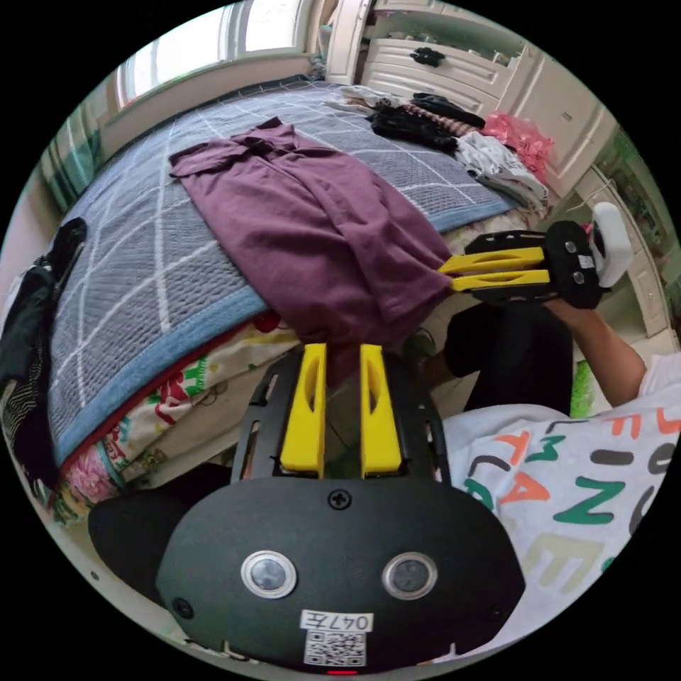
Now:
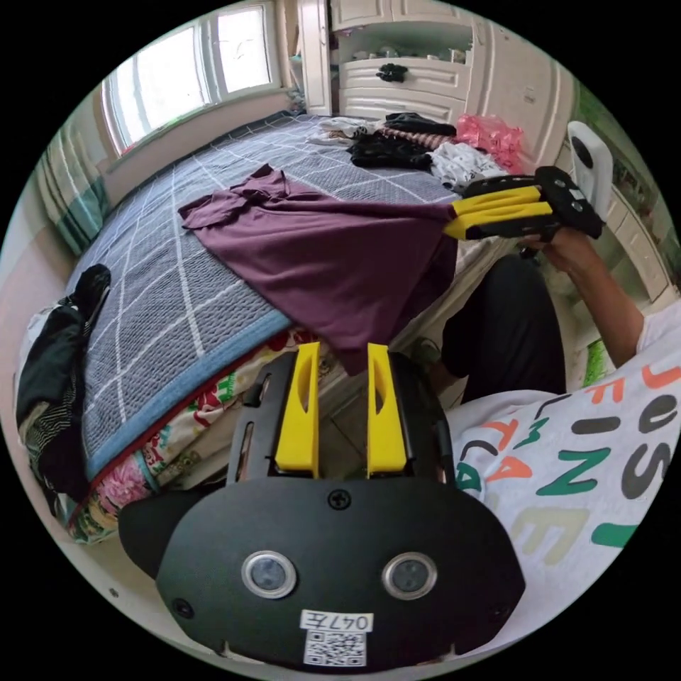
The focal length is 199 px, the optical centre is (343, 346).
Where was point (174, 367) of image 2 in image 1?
[135, 344]
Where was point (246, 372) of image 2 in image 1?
[222, 358]
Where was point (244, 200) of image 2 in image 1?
[244, 148]
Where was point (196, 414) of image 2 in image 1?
[158, 408]
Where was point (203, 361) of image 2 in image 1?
[167, 338]
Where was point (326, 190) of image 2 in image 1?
[341, 150]
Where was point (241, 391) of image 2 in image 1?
[214, 383]
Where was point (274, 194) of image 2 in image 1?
[280, 146]
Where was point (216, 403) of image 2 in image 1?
[182, 397]
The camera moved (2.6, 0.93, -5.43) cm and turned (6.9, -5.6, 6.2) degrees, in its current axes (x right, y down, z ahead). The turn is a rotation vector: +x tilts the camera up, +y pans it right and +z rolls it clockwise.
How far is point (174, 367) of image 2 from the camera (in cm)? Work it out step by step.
Same point in image 1: (135, 344)
Lens distortion: too large to triangulate
Depth by eye ≈ 20.9 cm
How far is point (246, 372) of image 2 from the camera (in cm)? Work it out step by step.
Same point in image 1: (222, 358)
Lens distortion: too large to triangulate
Depth by eye ≈ 21.6 cm
